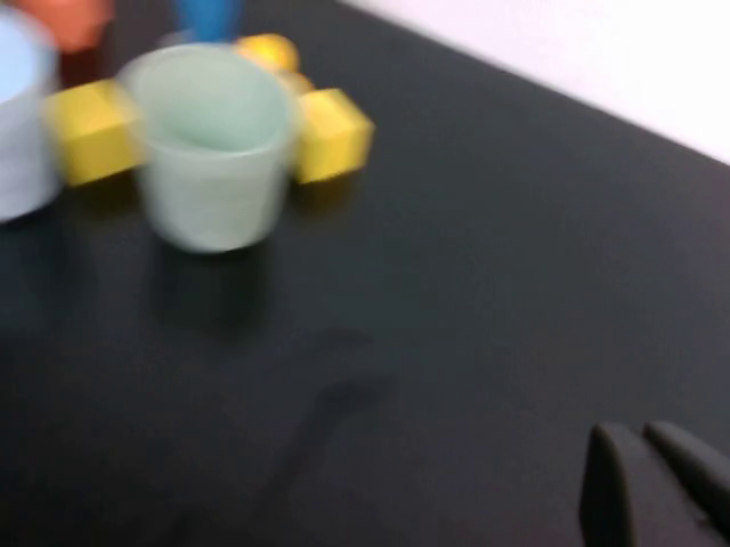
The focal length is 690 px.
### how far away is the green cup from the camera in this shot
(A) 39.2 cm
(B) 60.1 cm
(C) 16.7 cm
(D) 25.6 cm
A

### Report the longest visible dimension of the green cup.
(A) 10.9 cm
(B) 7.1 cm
A

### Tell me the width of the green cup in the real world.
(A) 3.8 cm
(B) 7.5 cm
B

